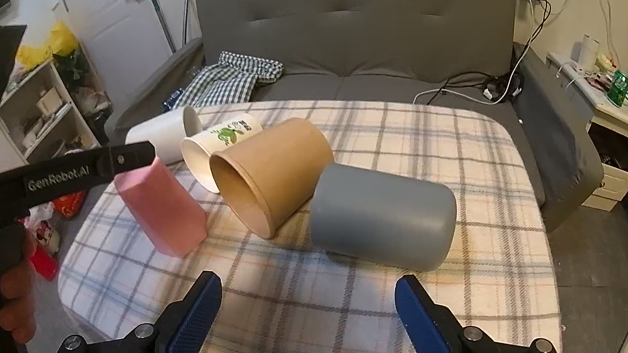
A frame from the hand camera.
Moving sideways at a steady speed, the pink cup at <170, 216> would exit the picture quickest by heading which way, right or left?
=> Left
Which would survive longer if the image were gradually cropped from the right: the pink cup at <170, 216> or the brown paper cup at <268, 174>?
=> The pink cup
